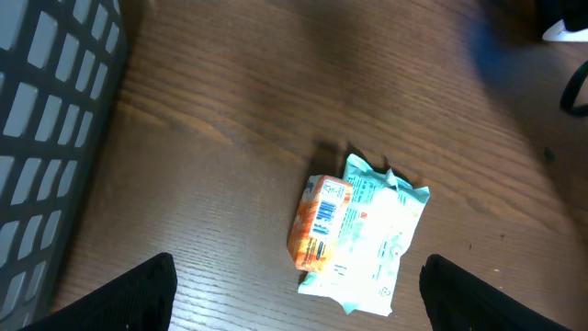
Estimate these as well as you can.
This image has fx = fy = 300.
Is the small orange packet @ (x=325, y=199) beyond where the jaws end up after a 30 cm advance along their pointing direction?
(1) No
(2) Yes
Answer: (1) No
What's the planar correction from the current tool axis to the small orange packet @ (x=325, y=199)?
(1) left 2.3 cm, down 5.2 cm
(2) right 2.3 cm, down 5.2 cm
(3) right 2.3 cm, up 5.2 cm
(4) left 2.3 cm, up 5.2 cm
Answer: (2) right 2.3 cm, down 5.2 cm
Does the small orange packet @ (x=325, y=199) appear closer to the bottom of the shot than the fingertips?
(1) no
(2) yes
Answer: (1) no
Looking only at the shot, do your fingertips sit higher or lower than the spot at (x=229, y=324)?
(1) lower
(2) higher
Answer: (2) higher
